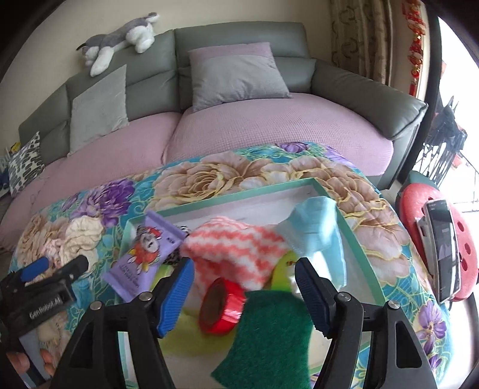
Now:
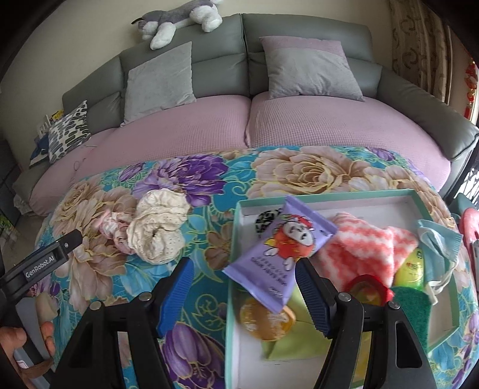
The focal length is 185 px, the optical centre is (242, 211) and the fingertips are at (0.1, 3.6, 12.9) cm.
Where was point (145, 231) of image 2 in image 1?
[71, 252]
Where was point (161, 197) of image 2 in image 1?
[81, 223]
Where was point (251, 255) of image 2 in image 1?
[119, 264]
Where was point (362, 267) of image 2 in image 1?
[226, 269]
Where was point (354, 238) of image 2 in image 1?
[201, 242]
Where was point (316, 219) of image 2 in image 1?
[168, 228]
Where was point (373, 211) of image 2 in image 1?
[261, 209]
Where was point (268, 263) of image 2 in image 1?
[127, 269]
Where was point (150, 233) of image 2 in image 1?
[74, 253]
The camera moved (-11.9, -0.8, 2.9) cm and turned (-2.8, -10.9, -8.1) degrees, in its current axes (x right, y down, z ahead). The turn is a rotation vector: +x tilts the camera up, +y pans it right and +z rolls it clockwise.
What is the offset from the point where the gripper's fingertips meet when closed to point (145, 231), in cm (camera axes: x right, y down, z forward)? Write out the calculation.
Match in image 1: (71, 252)
Lens distortion: too large to triangulate
Depth by eye ≈ 22.8 cm
Right of the camera ≈ -13.4 cm
Down from the camera ≈ 2.7 cm
From the fingertips = (right, down, depth) - fingertips = (-13.4, 2.7, 22.8) - (0.1, 3.6, 12.9) = (-13.5, -0.9, 9.9) cm
Is that point where the fingertips would close? no
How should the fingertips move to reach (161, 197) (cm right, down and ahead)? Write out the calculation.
Match in image 1: (81, 223)
Lens distortion: too large to triangulate
Depth by eye ≈ 25.9 cm
Right of the camera ≈ -12.3 cm
Down from the camera ≈ -2.2 cm
From the fingertips = (right, down, depth) - fingertips = (-12.3, -2.2, 25.9) - (0.1, 3.6, 12.9) = (-12.4, -5.8, 13.0) cm
Is that point where the fingertips would close? no
